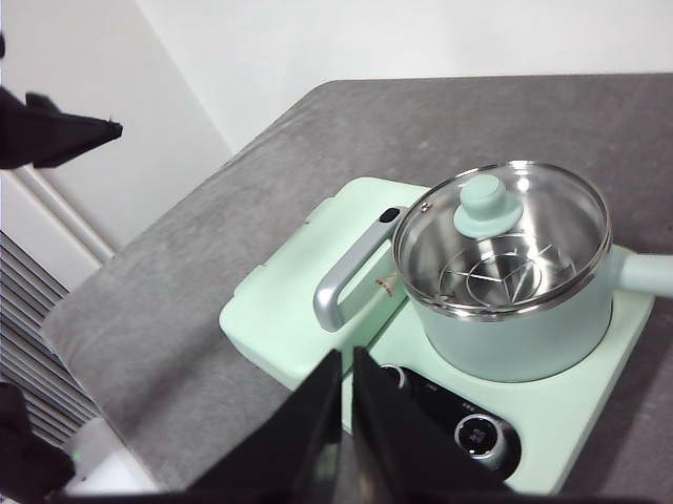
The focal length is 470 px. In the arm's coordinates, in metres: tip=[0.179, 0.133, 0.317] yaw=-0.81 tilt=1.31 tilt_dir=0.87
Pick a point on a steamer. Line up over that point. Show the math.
Steamer: at (504, 273)
Spot straight below the gripper: below the picture
Offset right in the picture ≈ 0.060 m
Offset up in the picture ≈ 0.197 m
Picture right, in the arm's axes = (cos(yaw), sin(yaw)) = (cos(-0.81), sin(-0.81)) = (0.689, -0.724)
Picture up, in the arm's axes = (-sin(yaw), cos(yaw)) = (0.724, 0.689)
Move = offset right × picture right + offset up × picture up = 0.060 × (0.689, -0.724) + 0.197 × (0.724, 0.689) = (0.184, 0.092) m
New position = tip + move = (0.179, 0.133) + (0.184, 0.092) = (0.363, 0.225) m
Distance to move = √(0.184² + 0.092²) = 0.206 m
Already lined up (within 0.02 m)? 0.206 ≥ 0.02, so no
